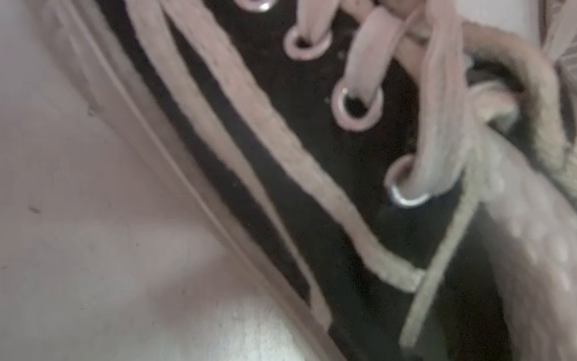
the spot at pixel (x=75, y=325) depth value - 11.9 cm.
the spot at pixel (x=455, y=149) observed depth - 6.6 cm.
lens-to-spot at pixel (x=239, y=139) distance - 8.5 cm.
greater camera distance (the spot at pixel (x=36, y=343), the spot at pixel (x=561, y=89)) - The spot at pixel (x=36, y=343).
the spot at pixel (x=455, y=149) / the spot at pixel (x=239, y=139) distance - 4.3 cm.
